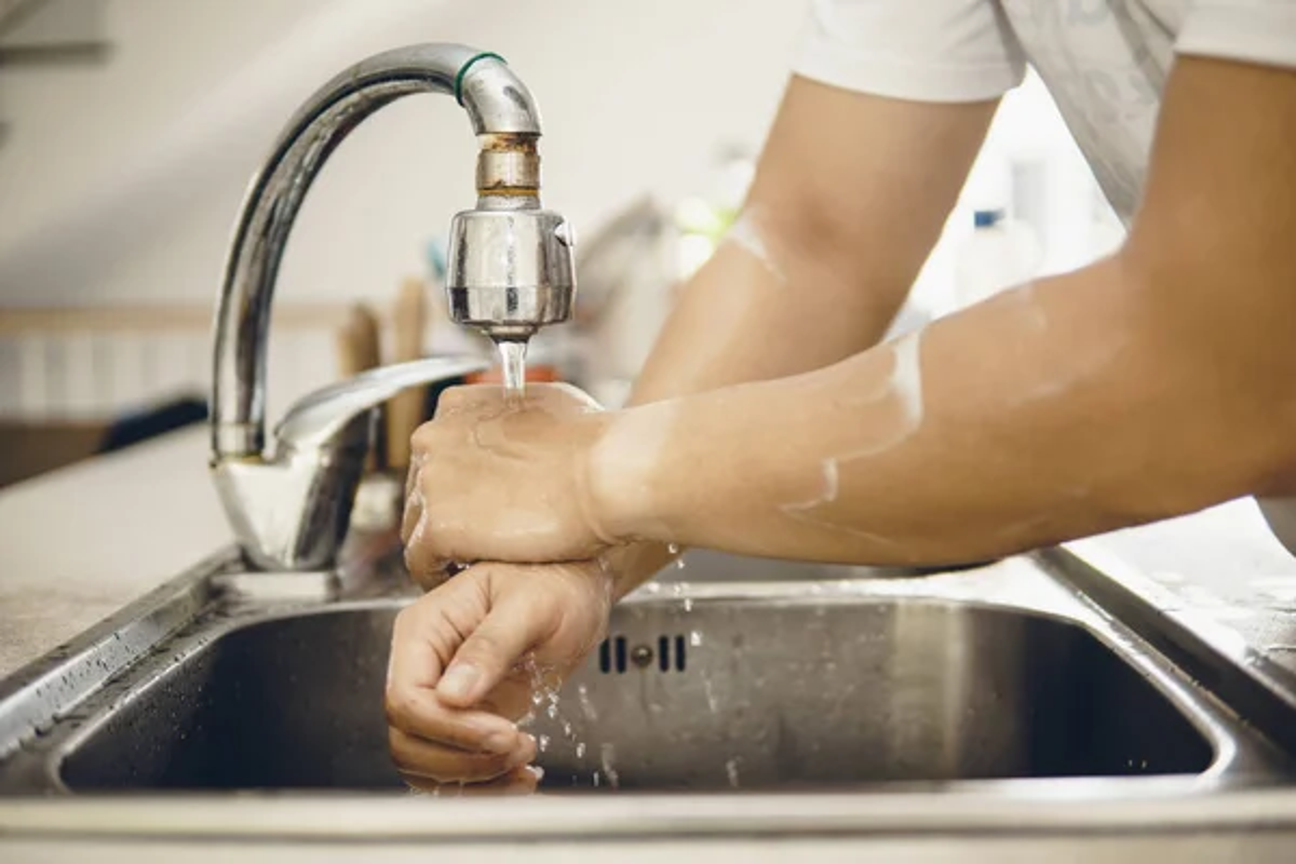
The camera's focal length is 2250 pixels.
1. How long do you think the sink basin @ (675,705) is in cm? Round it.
51
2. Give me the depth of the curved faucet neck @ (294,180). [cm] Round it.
105
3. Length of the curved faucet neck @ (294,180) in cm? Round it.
22
